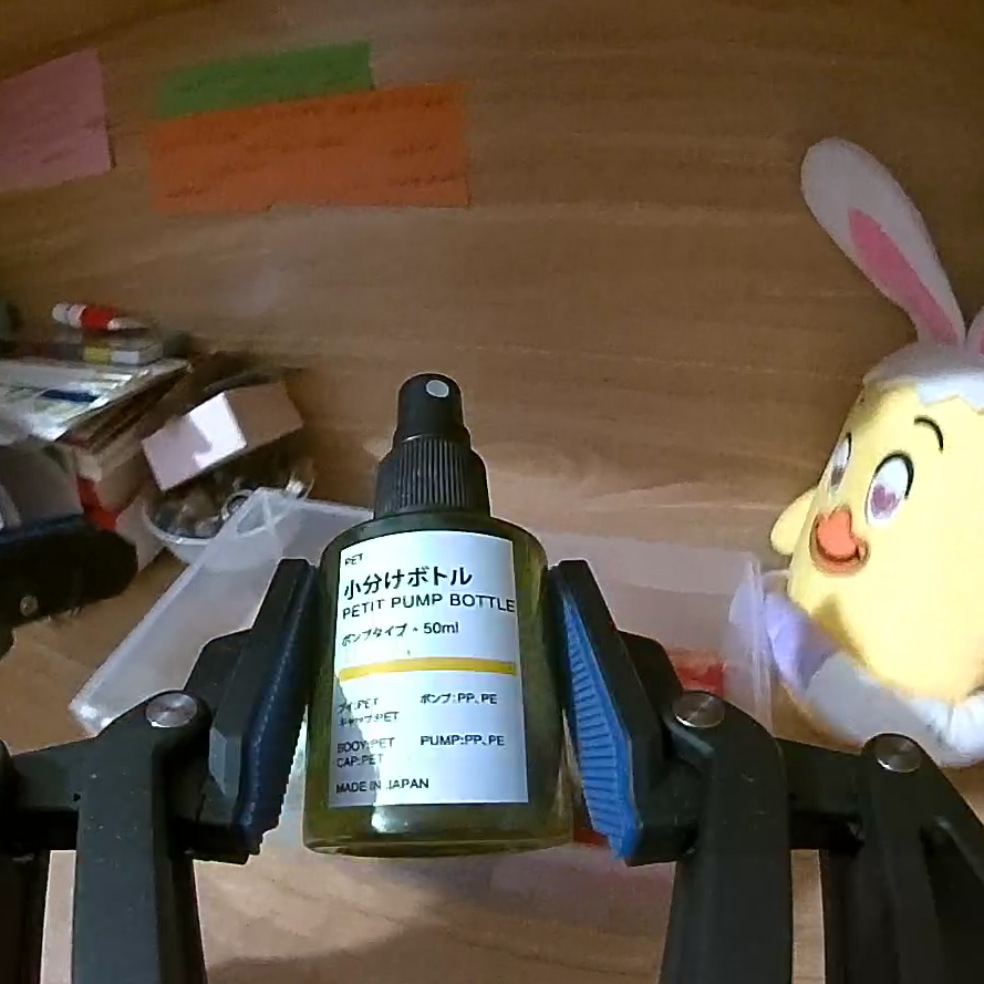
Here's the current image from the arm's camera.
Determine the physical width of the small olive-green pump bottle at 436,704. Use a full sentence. In reality, the small olive-green pump bottle at 436,704 is 3.3 centimeters wide.
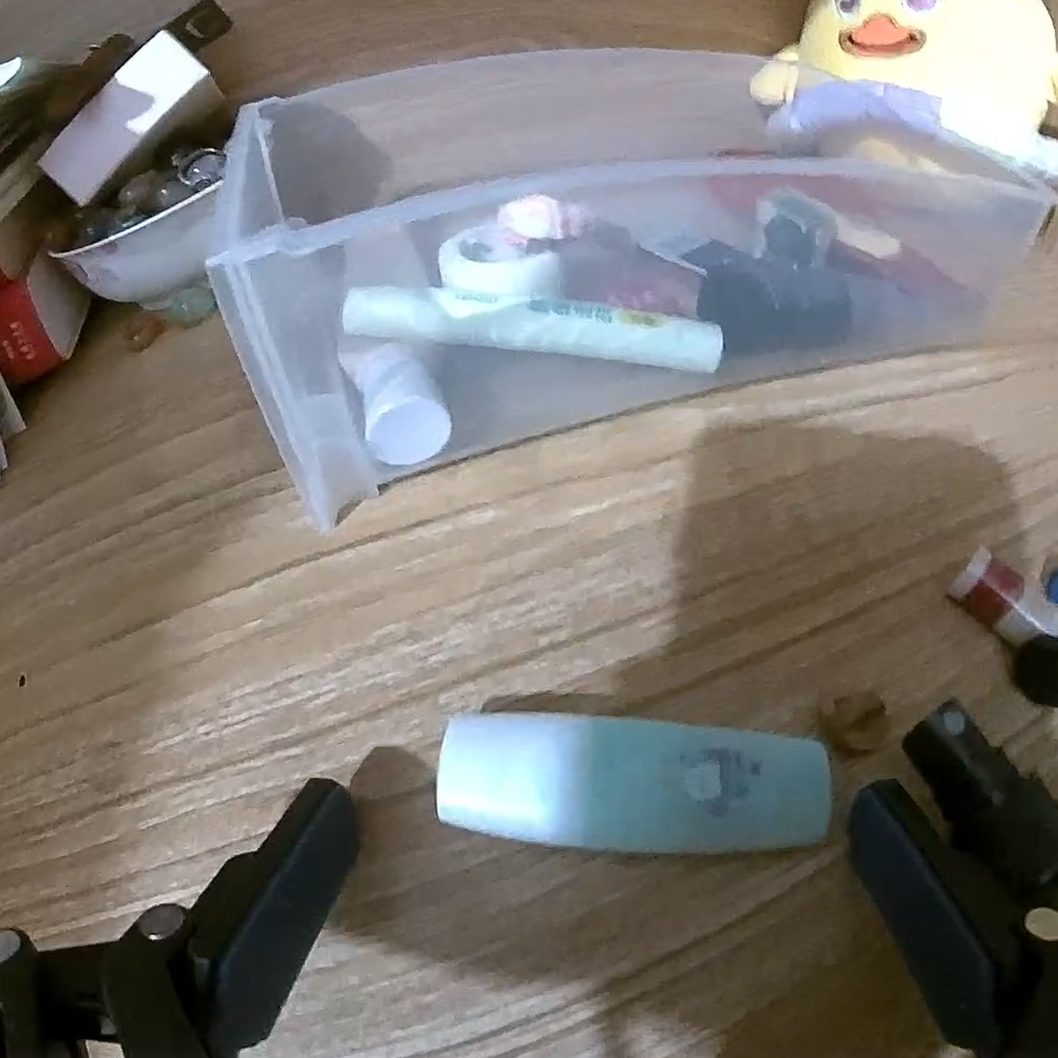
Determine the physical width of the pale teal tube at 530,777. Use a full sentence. In reality, the pale teal tube at 530,777 is 2.4 centimeters wide.
